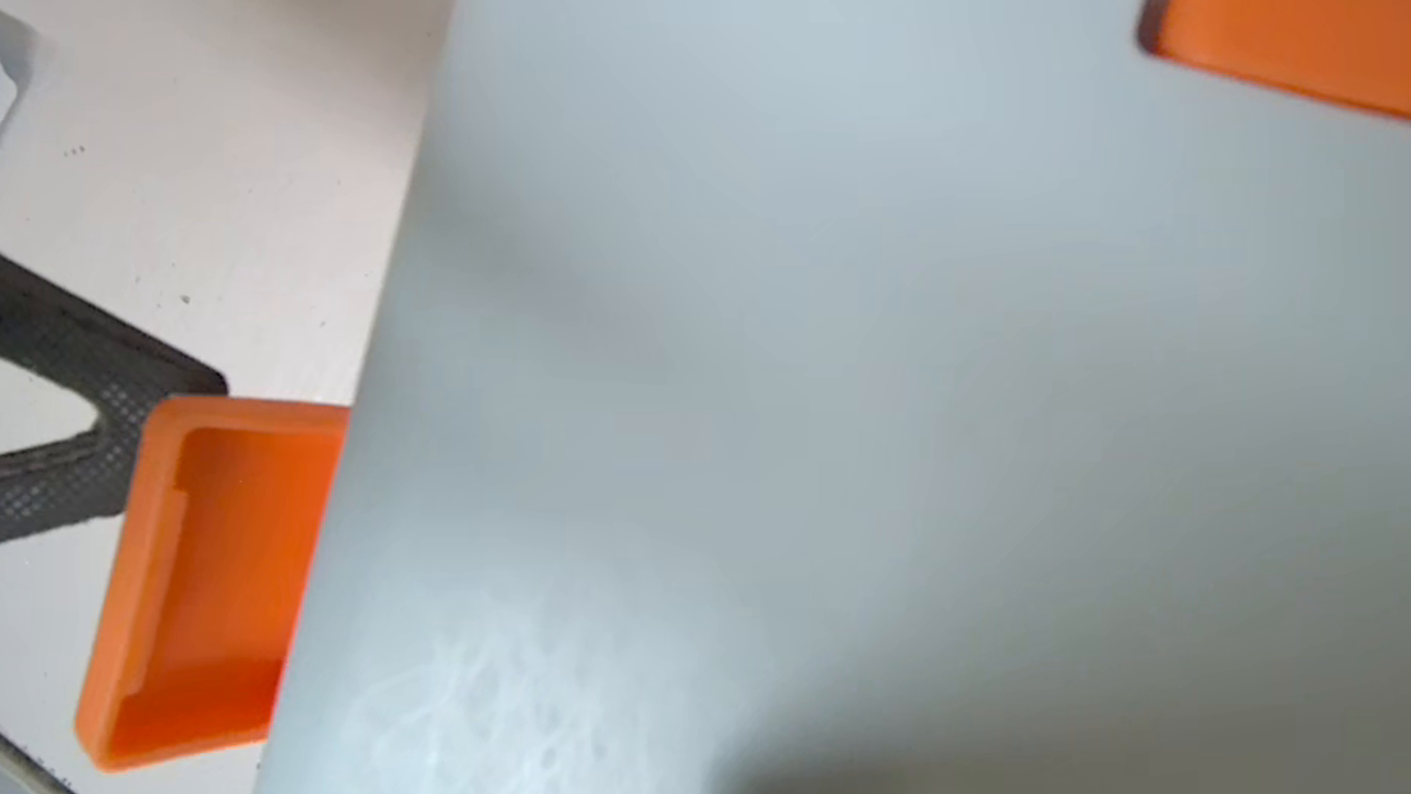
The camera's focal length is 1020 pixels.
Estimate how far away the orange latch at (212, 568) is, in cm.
14.8
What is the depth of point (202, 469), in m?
0.145
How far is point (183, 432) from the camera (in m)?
0.141
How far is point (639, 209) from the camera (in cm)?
10.4
